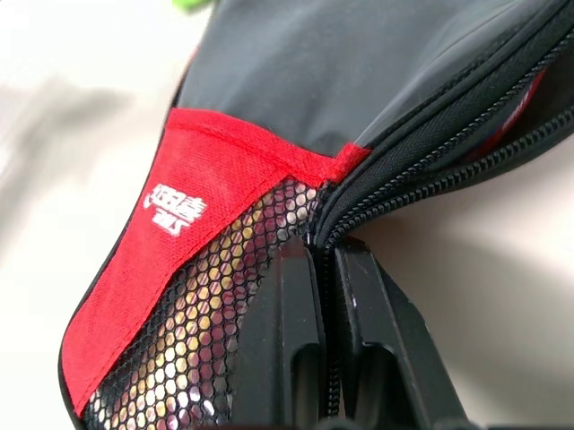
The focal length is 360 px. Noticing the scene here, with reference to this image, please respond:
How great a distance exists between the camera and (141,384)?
11.2 cm

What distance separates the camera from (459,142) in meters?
0.08

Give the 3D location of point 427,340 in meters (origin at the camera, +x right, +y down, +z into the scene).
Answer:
(0.026, 0.022, 0.062)

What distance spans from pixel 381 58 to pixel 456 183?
0.06 metres

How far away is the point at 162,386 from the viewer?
106mm

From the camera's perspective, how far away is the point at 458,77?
0.08 m

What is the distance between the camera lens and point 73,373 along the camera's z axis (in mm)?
139

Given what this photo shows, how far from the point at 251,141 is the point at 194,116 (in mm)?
36

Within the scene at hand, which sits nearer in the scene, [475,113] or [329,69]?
[475,113]

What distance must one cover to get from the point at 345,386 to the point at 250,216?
6.1 cm

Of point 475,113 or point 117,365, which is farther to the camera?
point 117,365

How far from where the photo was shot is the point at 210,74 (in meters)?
0.16

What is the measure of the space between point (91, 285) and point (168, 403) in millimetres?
85

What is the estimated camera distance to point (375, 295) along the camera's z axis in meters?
0.07

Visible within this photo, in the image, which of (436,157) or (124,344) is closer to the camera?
(436,157)

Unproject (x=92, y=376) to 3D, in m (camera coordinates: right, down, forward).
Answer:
(-0.070, 0.060, 0.128)

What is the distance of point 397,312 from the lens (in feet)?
0.22

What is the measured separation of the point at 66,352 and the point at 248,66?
14.5 cm

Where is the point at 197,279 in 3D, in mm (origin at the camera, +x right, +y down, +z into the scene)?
(-28, 21, 116)

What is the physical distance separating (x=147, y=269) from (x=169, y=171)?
1.56 inches

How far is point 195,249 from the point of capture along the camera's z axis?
0.395 feet
